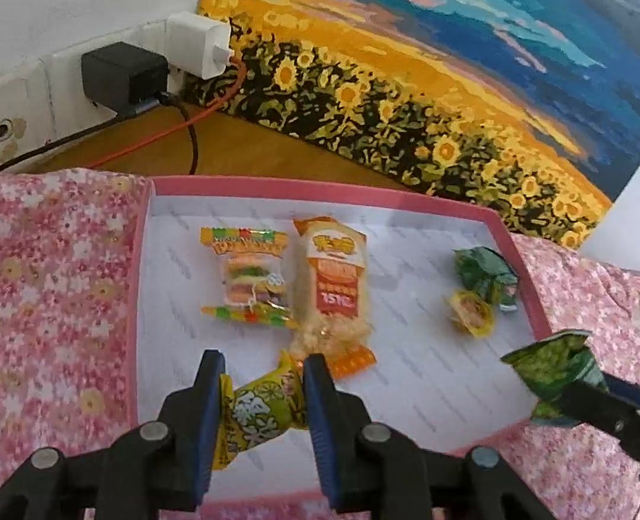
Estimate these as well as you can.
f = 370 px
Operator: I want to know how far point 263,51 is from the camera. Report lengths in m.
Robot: Approximately 0.306 m.
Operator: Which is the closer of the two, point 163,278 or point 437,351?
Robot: Pretty sure it's point 163,278.
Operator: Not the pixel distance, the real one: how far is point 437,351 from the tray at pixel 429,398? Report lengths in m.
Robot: They're about 0.034 m apart.
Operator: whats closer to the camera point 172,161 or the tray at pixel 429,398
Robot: The tray at pixel 429,398 sits closer.
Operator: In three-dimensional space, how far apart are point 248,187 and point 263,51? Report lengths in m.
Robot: About 0.180 m, straight-line.
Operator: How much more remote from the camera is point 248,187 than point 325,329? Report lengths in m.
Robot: 0.029 m behind.
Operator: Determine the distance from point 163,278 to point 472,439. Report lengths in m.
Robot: ~0.217 m
